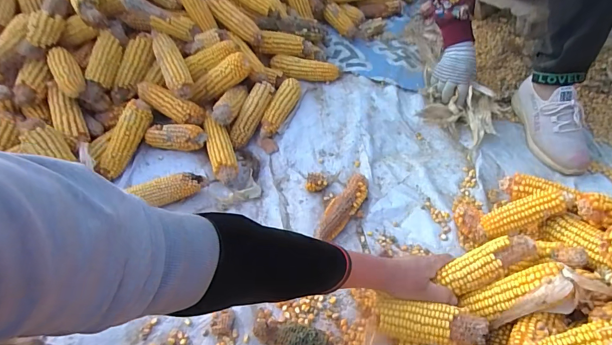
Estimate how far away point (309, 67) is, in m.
0.882
